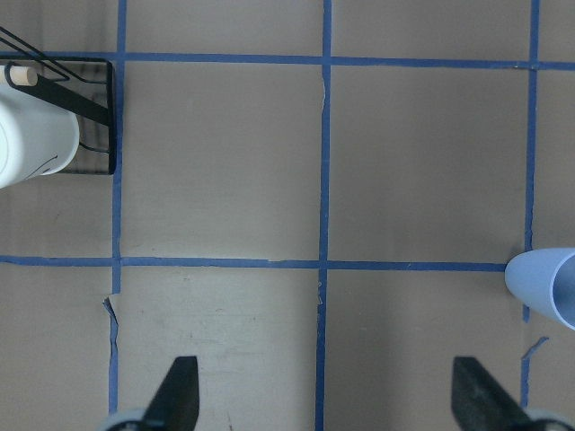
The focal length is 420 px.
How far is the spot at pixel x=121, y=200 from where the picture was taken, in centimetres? 48.7 centimeters
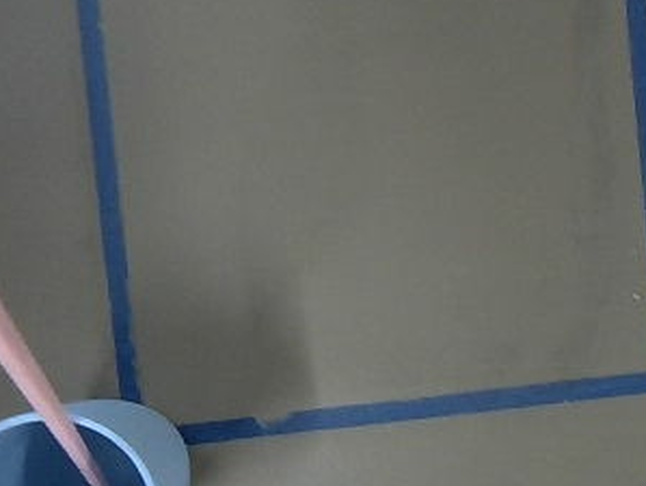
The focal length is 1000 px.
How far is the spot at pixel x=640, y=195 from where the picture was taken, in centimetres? 43.4 centimeters
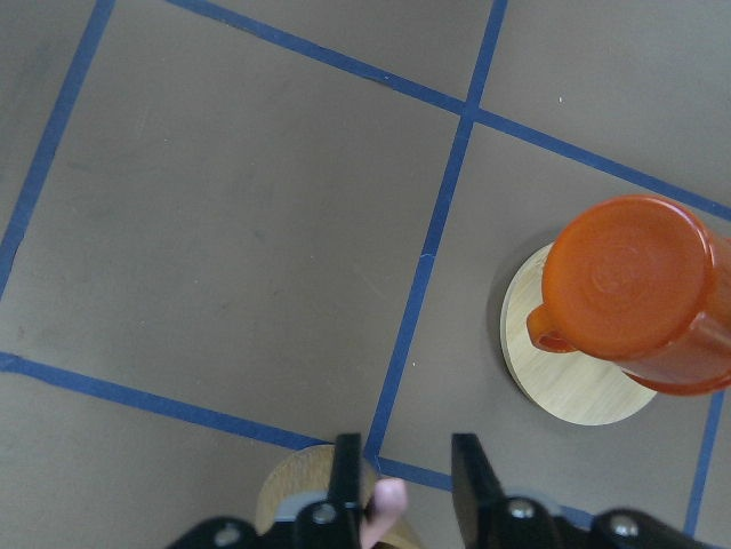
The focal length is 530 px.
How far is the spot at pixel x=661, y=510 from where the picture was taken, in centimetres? 36.8 centimeters
